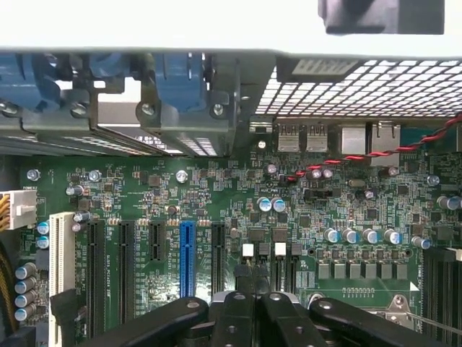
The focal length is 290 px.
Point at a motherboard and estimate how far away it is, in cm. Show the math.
Pixel: (164, 228)
Edges: (21, 252), (454, 229)
Apparent span = √((454 − 21)² + (252 − 229)²) = 434 px
True span ≈ 29.3 cm
Distance from the camera = focal length × true span ÷ apparent span = 290 × 29.3 ÷ 434 = 19.6 cm
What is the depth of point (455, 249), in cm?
19.2
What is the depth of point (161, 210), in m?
0.193
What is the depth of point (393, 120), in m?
0.160
